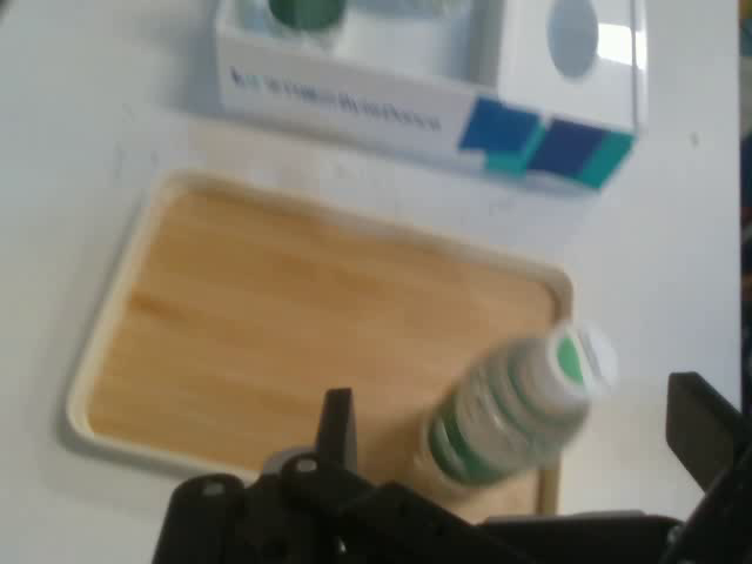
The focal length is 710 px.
I'm about to grab the bottle located at 508,420. How wide is it (cm)? Roughly is fine. Number only. Answer: 6
Given the bottle located at 508,420 and the tray located at 254,300, return the one farther from the camera. Answer: tray
